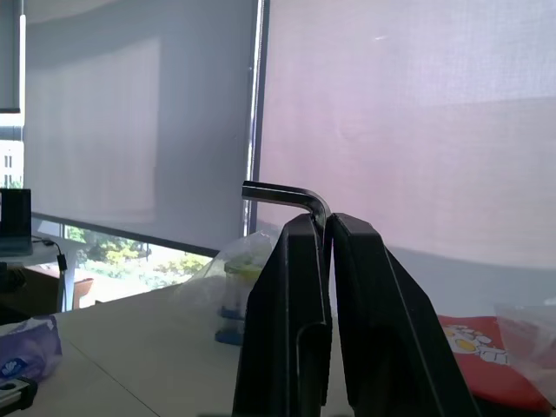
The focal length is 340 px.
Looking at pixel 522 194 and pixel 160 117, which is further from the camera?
pixel 160 117

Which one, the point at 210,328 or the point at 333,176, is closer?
the point at 210,328

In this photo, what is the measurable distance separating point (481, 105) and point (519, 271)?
0.318 metres

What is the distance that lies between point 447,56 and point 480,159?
209 mm

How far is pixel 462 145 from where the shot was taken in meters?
0.665

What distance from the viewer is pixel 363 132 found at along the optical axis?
76.5 cm

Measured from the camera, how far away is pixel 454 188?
0.680 m

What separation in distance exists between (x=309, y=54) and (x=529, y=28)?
0.421m

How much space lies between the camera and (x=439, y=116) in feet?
2.236

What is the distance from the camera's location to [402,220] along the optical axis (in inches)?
29.09

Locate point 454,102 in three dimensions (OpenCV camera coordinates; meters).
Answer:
(0.354, -0.206, 0.663)

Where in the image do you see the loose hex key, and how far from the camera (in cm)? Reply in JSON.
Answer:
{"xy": [278, 191], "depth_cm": 10.2}

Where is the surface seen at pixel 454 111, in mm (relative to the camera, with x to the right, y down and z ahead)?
(355, -190, 665)

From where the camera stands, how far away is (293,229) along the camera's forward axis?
0.083 metres

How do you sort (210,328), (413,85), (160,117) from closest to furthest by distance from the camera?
(210,328) → (413,85) → (160,117)

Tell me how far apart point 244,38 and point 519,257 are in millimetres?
776

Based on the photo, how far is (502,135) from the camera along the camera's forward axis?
0.627 meters

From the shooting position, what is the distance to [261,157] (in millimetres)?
888
